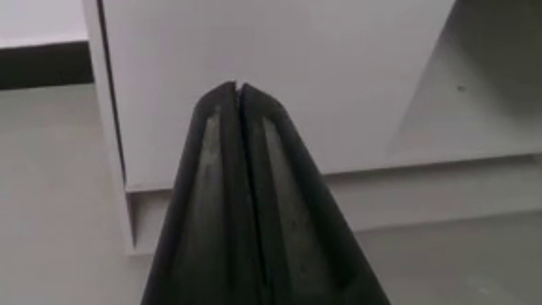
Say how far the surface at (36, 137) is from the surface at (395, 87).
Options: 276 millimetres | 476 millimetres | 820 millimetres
476 millimetres
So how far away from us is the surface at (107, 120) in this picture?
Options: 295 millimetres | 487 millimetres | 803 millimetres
487 millimetres
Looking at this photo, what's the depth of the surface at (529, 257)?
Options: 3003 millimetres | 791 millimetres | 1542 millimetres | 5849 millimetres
791 millimetres
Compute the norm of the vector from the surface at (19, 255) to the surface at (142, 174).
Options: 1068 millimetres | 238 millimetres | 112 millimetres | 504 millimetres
238 millimetres
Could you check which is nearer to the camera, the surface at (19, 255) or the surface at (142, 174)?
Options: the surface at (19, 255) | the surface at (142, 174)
the surface at (142, 174)
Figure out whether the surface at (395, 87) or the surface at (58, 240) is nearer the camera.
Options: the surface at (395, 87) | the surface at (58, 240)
the surface at (395, 87)
